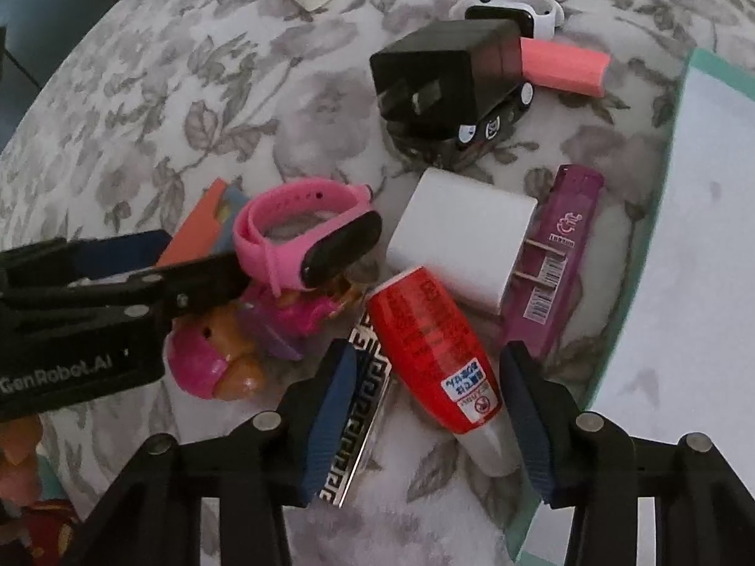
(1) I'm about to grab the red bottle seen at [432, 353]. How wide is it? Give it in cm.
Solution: Looks like 2.5cm.
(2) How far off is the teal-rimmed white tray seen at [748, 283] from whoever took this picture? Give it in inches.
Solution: Around 4.9in.
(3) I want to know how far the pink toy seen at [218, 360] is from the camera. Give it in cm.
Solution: Looks like 11.9cm.
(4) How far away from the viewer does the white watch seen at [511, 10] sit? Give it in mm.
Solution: 164mm.
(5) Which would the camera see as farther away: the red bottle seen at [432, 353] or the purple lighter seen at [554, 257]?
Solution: I'd go with the purple lighter.
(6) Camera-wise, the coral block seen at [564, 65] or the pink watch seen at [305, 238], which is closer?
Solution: the pink watch
